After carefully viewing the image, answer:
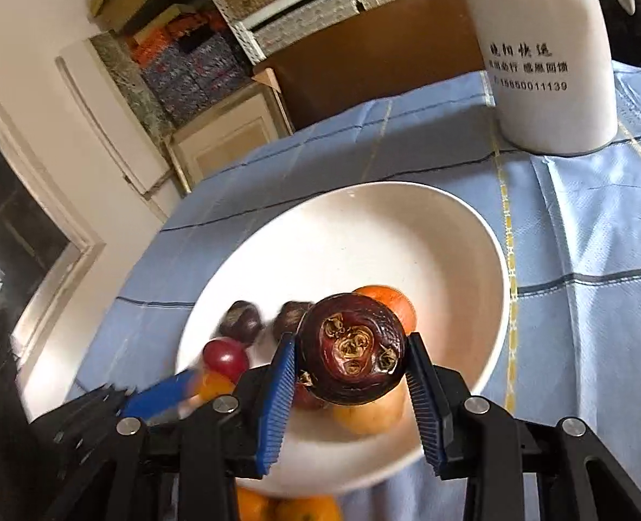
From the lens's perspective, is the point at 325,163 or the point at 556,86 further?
the point at 325,163

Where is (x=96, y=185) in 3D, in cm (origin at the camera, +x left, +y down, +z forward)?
(97.5, -31.5, 118.2)

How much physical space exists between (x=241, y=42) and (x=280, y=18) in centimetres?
18.1

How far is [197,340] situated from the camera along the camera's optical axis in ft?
0.903

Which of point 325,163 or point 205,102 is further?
point 205,102

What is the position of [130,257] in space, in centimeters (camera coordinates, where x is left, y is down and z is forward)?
(84.4, -1.1, 130.7)

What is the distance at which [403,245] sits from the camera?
0.871 ft

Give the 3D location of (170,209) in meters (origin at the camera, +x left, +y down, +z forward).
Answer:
(0.734, -0.244, 1.500)

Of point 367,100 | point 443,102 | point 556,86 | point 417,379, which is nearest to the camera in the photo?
point 417,379

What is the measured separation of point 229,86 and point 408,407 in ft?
4.721

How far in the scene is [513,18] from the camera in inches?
7.41

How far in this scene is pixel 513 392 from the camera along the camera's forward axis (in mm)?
153

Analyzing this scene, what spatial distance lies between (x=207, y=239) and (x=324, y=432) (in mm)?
375

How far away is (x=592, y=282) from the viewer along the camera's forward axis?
0.161 meters

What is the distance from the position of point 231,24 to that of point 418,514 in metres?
1.382

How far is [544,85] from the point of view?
210 mm

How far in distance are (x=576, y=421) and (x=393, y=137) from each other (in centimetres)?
42.3

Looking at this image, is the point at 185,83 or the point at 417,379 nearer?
the point at 417,379

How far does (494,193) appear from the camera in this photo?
0.262m

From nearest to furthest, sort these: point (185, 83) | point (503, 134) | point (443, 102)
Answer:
point (503, 134) → point (443, 102) → point (185, 83)

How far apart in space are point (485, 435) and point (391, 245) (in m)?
0.219

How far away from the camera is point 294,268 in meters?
0.312

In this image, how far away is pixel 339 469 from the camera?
15.6cm
